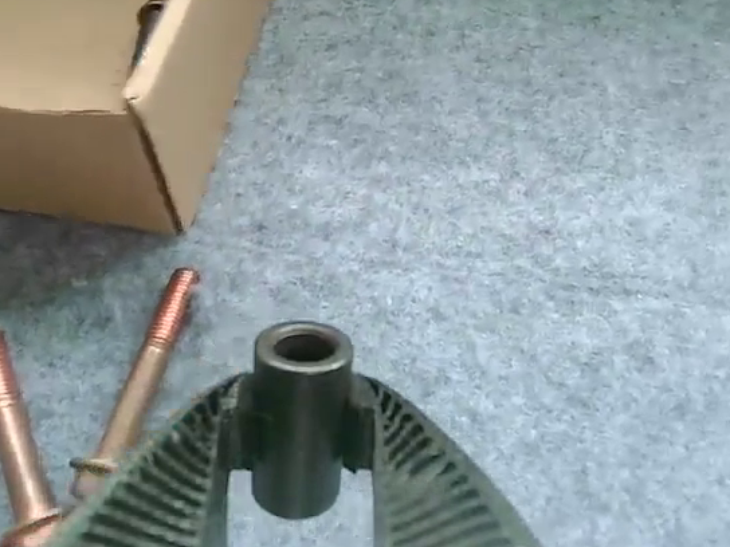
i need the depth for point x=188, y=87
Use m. The camera is 0.192 m from point x=188, y=87.
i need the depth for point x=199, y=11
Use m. 0.188 m from the camera.
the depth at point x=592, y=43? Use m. Its depth is about 0.270 m.
